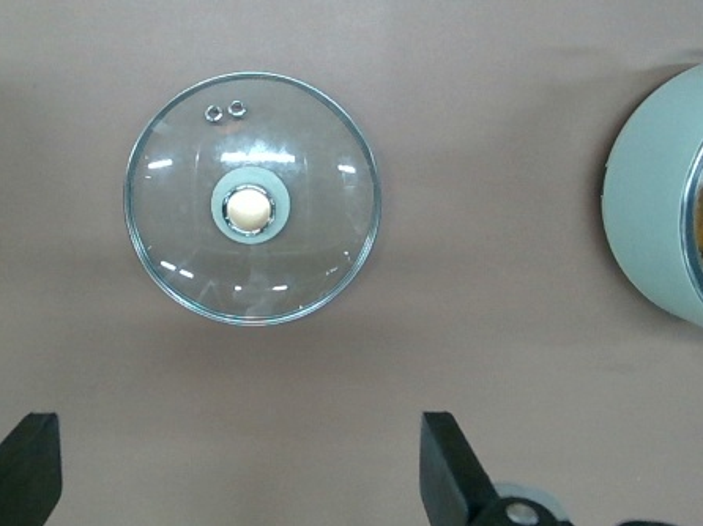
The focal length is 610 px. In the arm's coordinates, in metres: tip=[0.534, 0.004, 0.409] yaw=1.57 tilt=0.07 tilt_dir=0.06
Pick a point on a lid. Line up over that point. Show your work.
Lid: at (252, 188)
Where the gripper would land: (266, 202)
Offset right in the picture ≈ -0.011 m
Offset up in the picture ≈ 0.011 m
Picture right, in the arm's axes = (cos(yaw), sin(yaw)) = (cos(1.57), sin(1.57)) = (0.001, 1.000)
Picture up, in the arm's axes = (-sin(yaw), cos(yaw)) = (-1.000, 0.001)
Move = offset right · picture right + offset up · picture up = -0.011 · (0.001, 1.000) + 0.011 · (-1.000, 0.001) = (-0.011, -0.011) m
Goal = tip + move = (0.534, 0.004) + (-0.011, -0.011) = (0.523, -0.007) m
Distance to move = √((-0.011)² + (-0.011)²) = 0.016 m
Lined up already (within 0.02 m)? 0.016 < 0.02, so yes
